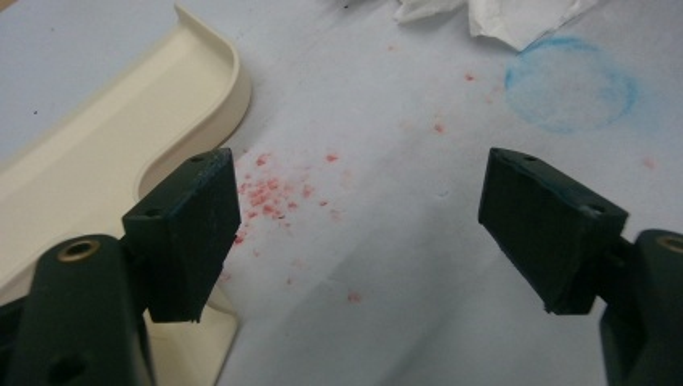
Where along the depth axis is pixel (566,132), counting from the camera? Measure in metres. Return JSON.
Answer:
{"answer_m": 0.129}
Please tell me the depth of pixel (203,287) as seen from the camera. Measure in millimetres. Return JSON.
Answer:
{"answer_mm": 83}
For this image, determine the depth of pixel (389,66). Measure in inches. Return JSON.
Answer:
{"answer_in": 6.4}
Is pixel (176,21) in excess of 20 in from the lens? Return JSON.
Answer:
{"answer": false}
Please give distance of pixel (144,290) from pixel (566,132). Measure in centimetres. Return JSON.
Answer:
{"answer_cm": 14.4}
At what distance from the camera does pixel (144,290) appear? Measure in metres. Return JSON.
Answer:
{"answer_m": 0.074}
